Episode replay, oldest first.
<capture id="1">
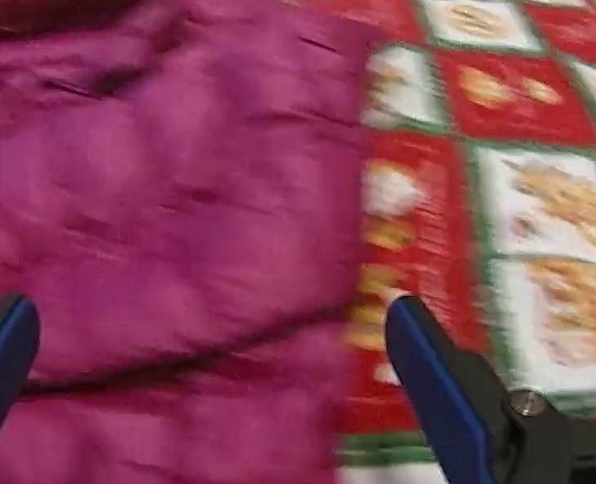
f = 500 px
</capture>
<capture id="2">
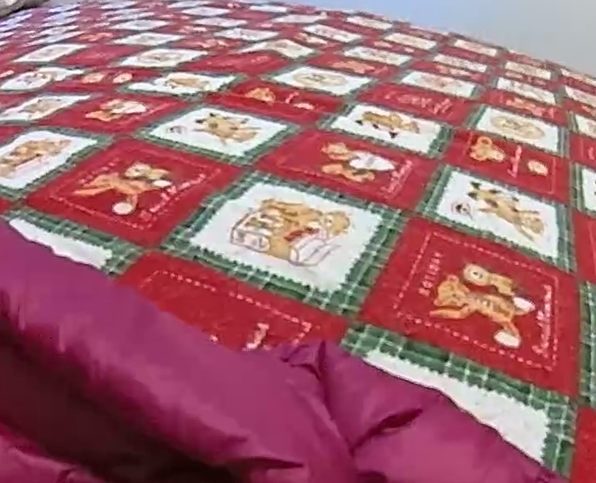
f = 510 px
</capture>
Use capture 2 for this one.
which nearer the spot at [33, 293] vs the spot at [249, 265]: spot at [33, 293]
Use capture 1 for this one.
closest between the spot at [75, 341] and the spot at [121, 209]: spot at [75, 341]
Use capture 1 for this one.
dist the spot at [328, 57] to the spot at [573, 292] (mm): 159
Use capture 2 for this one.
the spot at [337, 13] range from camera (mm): 932
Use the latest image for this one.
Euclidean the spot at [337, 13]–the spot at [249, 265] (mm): 851
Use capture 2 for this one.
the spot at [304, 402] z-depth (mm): 117
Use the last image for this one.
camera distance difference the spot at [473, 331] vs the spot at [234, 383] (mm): 91
